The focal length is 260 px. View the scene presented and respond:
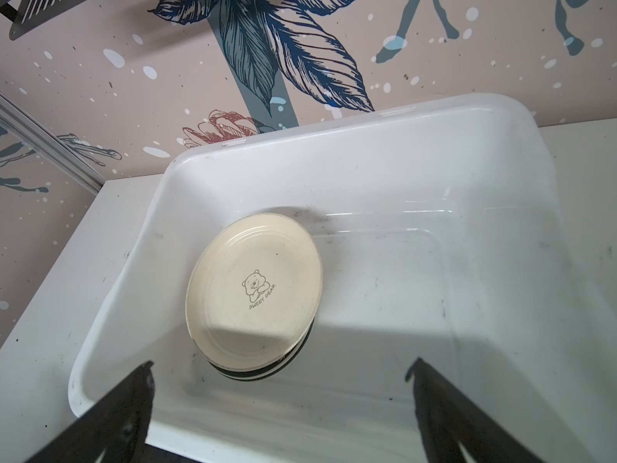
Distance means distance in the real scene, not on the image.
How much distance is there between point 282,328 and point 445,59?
40.2 centimetres

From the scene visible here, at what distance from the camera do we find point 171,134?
54.1 cm

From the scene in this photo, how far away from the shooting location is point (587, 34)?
33.4cm

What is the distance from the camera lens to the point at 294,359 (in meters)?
0.328

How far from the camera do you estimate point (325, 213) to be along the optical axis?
417 mm

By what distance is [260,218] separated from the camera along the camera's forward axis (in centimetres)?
37.7

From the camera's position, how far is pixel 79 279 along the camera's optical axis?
0.514 m

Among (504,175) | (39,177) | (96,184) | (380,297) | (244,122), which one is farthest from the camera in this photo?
(96,184)

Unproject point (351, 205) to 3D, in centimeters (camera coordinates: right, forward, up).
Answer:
(6.2, 39.6, 3.7)

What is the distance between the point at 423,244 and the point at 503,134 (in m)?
0.149

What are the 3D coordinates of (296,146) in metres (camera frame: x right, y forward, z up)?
(-0.016, 0.327, 0.101)

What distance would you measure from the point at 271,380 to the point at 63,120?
27.54 inches

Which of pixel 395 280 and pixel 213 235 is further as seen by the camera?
pixel 213 235

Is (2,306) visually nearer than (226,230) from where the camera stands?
No

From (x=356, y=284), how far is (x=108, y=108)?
0.597 meters

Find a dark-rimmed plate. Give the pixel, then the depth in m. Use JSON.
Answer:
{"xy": [263, 372], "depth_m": 0.305}

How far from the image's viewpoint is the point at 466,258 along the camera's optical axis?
33.9cm

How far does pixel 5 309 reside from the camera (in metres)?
0.528
